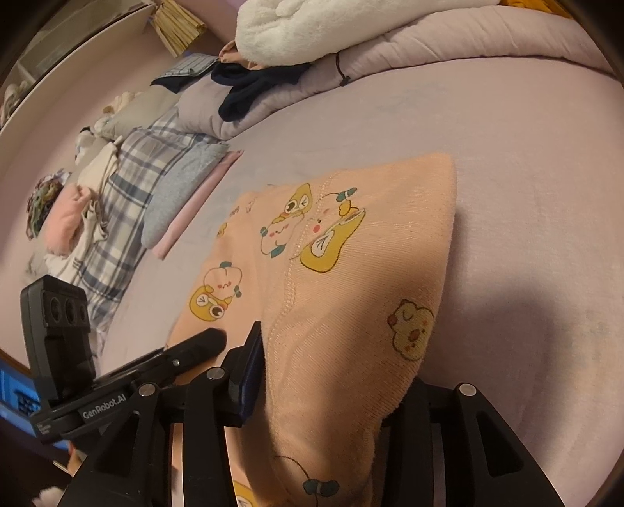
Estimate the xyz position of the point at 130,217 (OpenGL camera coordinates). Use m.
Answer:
(-0.463, 0.130, -0.478)

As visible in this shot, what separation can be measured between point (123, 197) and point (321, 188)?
0.643 meters

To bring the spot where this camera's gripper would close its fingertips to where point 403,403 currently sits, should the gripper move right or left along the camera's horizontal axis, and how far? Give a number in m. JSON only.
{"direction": "right", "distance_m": 0.027}

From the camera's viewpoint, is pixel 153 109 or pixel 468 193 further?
pixel 153 109

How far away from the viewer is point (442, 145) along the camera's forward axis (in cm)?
13.1

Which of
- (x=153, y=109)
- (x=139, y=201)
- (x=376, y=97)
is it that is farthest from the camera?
(x=153, y=109)

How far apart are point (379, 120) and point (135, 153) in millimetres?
681

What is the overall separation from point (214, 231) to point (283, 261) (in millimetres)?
206

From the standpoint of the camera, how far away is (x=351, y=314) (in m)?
0.066

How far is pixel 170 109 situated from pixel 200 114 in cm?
32.4

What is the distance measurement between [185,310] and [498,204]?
0.203 meters

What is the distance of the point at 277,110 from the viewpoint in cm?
42.9

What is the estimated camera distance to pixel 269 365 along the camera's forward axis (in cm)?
7.8

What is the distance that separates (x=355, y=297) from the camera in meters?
0.068

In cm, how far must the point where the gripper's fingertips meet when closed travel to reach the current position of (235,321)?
4.8

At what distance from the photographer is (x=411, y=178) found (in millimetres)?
77

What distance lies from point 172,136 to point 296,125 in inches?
21.69

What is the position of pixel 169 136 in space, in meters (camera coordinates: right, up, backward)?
(-0.459, 0.429, -0.591)

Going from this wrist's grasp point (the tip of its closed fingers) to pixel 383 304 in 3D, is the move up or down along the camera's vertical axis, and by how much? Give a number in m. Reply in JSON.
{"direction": "up", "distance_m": 0.027}

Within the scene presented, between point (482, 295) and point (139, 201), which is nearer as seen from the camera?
point (482, 295)

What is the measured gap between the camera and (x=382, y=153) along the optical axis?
6.41 inches

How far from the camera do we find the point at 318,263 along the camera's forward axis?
0.082 metres

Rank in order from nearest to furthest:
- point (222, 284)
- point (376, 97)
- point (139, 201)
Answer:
point (222, 284), point (376, 97), point (139, 201)

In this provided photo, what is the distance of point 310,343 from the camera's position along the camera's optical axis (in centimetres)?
6.9

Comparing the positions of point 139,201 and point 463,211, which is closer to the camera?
point 463,211

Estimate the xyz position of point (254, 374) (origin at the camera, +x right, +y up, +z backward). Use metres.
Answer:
(-0.021, -0.039, -0.082)

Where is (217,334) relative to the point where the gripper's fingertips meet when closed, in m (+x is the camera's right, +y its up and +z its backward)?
(-0.059, -0.004, -0.008)
